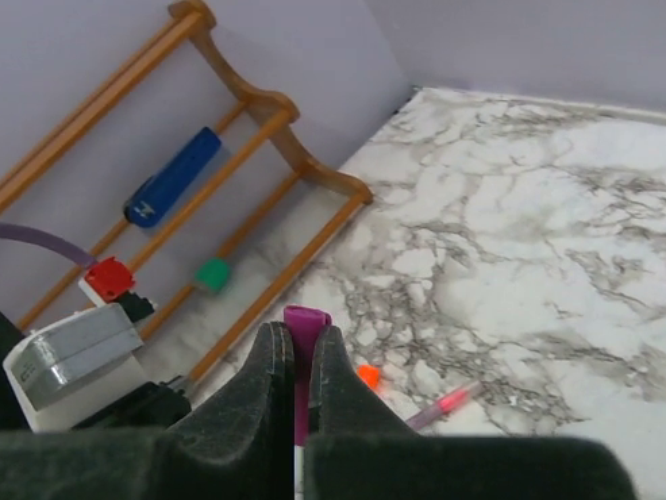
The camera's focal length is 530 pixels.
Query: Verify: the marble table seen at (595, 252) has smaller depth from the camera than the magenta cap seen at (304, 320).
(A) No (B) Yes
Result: (A)
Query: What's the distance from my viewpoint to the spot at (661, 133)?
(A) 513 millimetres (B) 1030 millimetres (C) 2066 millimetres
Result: (A)
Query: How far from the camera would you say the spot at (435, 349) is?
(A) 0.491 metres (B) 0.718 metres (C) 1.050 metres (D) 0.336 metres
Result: (A)
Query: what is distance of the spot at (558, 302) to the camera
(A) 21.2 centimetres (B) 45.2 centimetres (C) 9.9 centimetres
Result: (B)
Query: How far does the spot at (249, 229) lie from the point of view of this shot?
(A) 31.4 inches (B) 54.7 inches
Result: (A)
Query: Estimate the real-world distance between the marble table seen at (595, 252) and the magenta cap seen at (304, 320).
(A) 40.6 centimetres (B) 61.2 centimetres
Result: (A)
